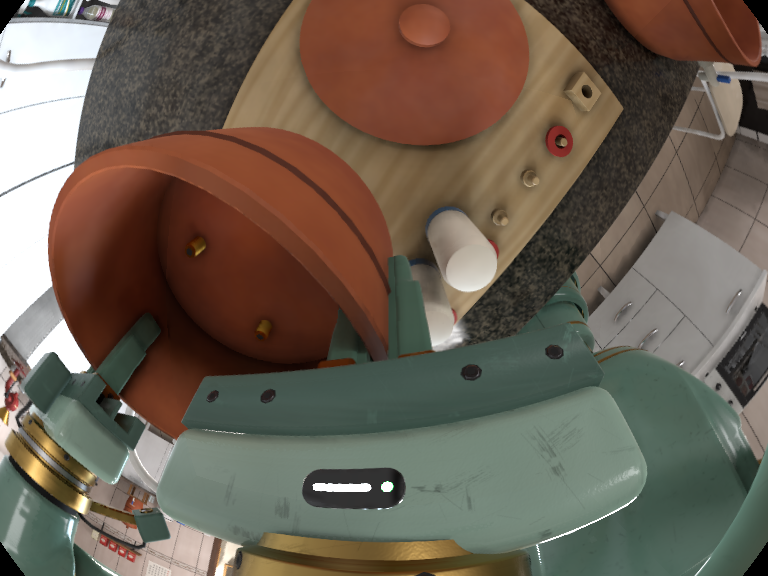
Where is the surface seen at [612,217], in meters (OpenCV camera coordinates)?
(0.314, -0.097, 0.282)

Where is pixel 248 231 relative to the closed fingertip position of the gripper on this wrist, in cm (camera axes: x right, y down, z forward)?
(-9.8, -3.3, 2.8)

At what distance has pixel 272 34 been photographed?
6.79 inches

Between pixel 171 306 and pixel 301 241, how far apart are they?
226 millimetres

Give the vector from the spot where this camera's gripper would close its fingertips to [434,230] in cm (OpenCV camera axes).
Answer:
(4.6, -4.6, 9.9)

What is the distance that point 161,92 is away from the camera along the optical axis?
194 millimetres

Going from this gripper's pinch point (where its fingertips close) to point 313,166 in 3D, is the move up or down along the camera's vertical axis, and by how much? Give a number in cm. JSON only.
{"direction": "up", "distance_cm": 4.5}

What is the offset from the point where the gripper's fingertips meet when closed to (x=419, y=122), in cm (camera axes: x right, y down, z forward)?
(3.1, -13.9, 6.2)

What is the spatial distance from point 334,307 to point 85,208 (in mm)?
186

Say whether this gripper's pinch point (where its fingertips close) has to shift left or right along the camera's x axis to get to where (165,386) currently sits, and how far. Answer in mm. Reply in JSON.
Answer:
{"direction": "left", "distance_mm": 181}

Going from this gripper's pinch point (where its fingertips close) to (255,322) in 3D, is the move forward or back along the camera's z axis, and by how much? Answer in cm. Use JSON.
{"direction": "forward", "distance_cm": 7.2}

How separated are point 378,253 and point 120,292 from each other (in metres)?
0.200

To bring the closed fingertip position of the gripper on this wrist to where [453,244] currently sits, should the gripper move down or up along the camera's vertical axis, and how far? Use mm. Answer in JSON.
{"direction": "up", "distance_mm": 26}

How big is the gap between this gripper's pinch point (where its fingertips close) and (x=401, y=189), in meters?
0.146

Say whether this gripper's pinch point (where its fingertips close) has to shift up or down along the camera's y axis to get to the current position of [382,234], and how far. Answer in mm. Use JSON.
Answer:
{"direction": "up", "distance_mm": 22}

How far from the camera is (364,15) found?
0.509 feet

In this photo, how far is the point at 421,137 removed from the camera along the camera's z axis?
0.738 ft

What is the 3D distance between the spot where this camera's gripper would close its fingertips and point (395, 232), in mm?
148

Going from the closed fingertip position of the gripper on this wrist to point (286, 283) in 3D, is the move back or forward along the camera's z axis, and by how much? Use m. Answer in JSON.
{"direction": "forward", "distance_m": 0.051}

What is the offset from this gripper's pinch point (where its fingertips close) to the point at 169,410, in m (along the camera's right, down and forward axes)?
(-0.172, 0.106, 0.007)
